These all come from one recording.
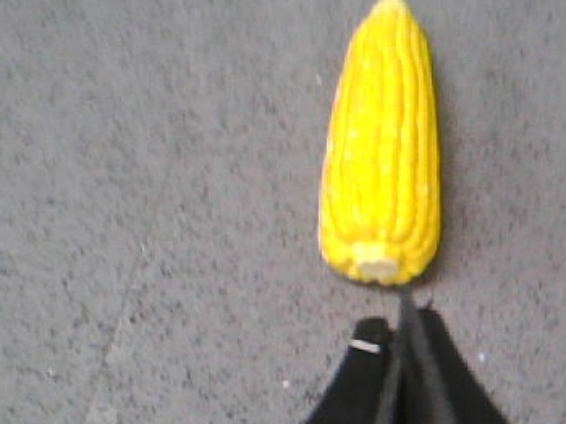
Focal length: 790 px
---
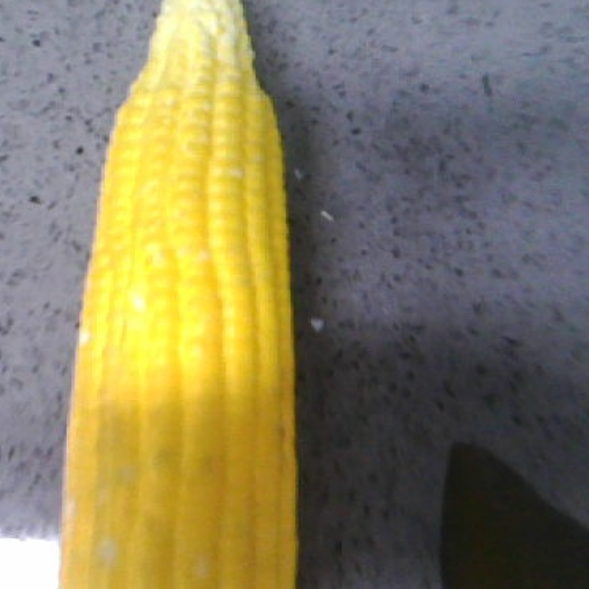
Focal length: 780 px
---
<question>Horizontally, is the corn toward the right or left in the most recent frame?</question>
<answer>left</answer>
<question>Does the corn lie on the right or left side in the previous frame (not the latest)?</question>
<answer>right</answer>
